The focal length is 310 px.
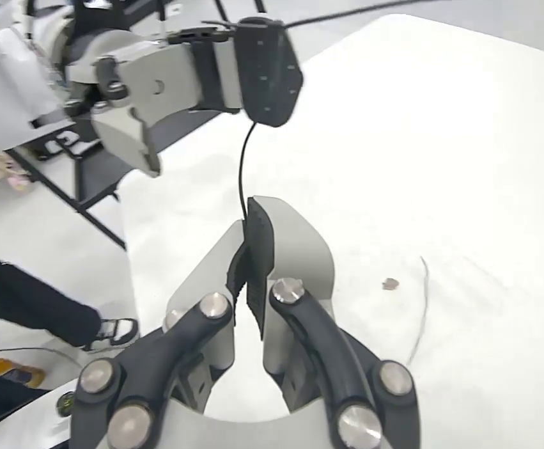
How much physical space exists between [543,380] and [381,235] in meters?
0.153

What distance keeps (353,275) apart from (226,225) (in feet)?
0.522

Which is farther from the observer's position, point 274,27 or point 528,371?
point 528,371

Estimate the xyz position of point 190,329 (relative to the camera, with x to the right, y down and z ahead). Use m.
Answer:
(-0.021, 0.026, 0.079)

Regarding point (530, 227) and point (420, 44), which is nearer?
point (530, 227)

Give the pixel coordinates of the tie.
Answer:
(241, 169)

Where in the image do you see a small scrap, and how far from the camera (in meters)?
[388,284], 0.279 meters

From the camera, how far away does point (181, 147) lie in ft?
1.627

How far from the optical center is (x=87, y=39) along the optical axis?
197 mm

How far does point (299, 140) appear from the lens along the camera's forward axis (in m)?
0.420

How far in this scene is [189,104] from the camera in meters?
0.200

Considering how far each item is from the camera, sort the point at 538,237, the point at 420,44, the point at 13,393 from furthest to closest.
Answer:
1. the point at 13,393
2. the point at 420,44
3. the point at 538,237

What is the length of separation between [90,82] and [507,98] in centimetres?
41.2

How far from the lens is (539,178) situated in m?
0.282

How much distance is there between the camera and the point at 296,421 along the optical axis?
2.53 inches

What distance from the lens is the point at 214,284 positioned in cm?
9.5

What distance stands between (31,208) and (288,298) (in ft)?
6.430

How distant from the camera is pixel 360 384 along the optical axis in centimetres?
6.8

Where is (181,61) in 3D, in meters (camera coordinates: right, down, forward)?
(-0.057, -0.099, 0.180)
